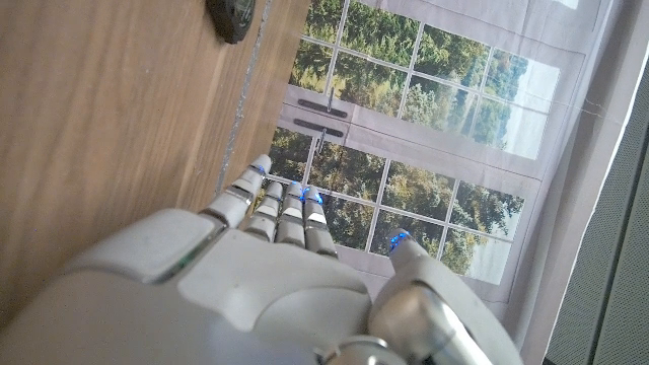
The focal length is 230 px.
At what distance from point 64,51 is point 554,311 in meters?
0.999

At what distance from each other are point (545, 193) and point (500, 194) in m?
0.128

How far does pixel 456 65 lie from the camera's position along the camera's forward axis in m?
0.598

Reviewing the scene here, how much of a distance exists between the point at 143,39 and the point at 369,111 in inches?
20.25

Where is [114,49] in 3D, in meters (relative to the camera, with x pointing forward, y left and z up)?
(0.117, 0.110, 0.067)

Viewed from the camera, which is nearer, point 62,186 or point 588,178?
point 62,186

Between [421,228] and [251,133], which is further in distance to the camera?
[421,228]

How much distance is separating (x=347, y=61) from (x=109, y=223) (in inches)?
22.59

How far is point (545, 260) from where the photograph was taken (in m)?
0.633

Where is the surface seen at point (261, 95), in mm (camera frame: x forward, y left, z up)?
(380, 113, 147)

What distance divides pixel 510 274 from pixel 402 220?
349 millimetres

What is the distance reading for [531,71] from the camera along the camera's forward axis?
0.610m

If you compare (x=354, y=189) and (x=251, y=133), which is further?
(x=354, y=189)

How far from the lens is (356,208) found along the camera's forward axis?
1.948ft

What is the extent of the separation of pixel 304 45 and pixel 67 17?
551 millimetres

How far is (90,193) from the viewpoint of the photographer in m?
0.126

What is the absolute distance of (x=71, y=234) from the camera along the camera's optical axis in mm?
122

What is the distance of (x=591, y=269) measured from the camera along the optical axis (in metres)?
1.093

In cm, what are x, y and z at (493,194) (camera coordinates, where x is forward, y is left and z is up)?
(62.4, -45.3, -0.9)

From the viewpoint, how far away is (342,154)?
585 millimetres

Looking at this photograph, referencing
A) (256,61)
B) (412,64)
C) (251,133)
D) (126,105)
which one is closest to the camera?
(126,105)

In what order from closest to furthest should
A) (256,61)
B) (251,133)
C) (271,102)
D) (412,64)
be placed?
1. (256,61)
2. (251,133)
3. (271,102)
4. (412,64)

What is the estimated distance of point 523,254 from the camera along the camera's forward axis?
0.638 meters
